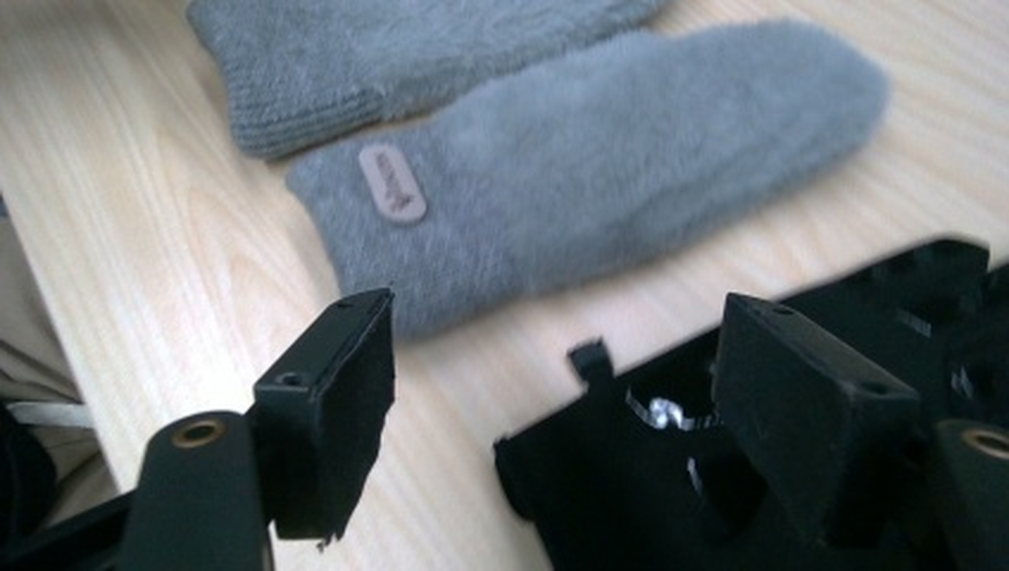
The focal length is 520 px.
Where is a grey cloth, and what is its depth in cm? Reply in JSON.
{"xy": [608, 151], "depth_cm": 18.7}
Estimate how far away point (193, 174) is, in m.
0.226
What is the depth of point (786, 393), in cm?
7.8
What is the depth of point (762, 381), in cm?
8.4
